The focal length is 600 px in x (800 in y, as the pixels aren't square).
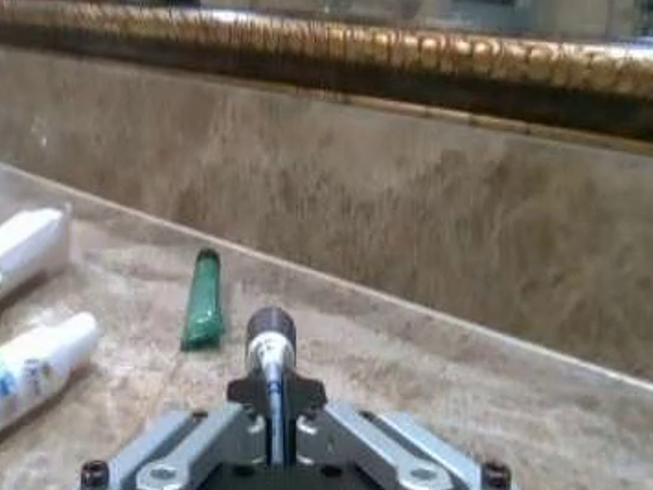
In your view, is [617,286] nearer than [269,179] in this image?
Yes

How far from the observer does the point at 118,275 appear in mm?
555

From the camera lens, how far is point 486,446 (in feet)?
1.352

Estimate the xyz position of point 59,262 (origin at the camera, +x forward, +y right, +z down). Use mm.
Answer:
(548, -257, 13)

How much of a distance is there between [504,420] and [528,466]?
0.037m

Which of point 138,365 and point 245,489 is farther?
point 138,365

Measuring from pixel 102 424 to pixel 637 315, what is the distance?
1.274 ft

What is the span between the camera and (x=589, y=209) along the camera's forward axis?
0.471 m

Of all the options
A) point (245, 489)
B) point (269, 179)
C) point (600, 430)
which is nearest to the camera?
point (245, 489)

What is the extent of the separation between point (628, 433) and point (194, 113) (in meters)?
0.421

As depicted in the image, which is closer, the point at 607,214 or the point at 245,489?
the point at 245,489

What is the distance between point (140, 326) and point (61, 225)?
124mm

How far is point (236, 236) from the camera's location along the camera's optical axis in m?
0.607

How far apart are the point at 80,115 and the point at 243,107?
0.793ft

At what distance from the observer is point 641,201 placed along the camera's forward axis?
456 millimetres

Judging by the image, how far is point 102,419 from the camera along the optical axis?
398mm

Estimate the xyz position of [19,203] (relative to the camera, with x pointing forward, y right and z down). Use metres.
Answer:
(0.684, -0.374, -0.037)

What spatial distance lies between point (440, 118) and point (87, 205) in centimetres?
42.1

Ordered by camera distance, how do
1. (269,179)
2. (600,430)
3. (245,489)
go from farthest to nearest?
(269,179), (600,430), (245,489)

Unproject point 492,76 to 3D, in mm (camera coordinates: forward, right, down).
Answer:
(472, 124, -97)

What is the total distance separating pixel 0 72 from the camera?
0.733 meters

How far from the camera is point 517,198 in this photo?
19.18 inches

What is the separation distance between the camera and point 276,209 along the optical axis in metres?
0.577
